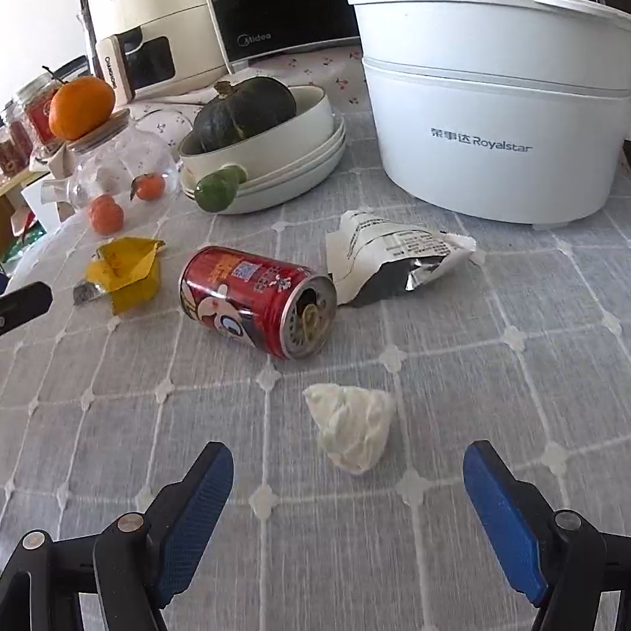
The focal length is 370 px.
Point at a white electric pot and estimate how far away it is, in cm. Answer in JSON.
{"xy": [497, 111], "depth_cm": 17.5}
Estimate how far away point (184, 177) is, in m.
0.312
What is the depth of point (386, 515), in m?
0.153
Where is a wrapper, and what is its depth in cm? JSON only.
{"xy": [125, 271], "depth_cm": 24.5}
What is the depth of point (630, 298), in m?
0.197
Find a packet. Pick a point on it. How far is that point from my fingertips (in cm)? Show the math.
Where the fingertips would meet: pixel (352, 451), depth ≈ 12.9 cm
Packet: pixel (396, 262), depth ≈ 20.9 cm
Forward = object depth - fingertip depth = 20.9 - 12.9 = 8.0 cm
Right of the fingertips ≈ 2.6 cm
Down from the fingertips ≈ -8.7 cm
Straight-line distance = sqrt(forward^2 + right^2 + down^2) = sqrt(8.0^2 + 2.6^2 + (-8.7)^2) = 12.1 cm
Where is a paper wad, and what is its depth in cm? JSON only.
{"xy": [352, 426], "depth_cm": 13.8}
